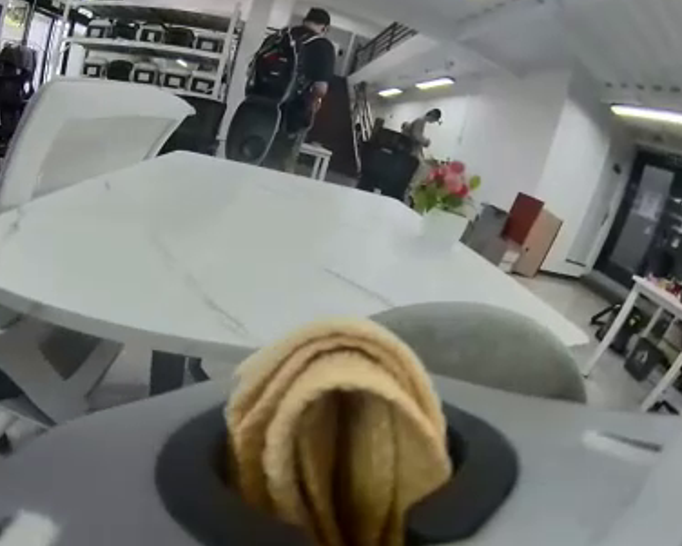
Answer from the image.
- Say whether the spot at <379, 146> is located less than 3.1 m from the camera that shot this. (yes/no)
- yes
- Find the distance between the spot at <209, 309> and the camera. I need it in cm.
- The camera is 17.7 cm from the spot at <209, 309>.
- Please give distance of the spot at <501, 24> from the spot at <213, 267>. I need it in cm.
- The distance is about 359.8 cm.
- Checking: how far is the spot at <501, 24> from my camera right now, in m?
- Looks like 1.953 m.
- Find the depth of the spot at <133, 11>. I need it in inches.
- About 60.0 in.
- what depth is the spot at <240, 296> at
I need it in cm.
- About 20.1 cm.
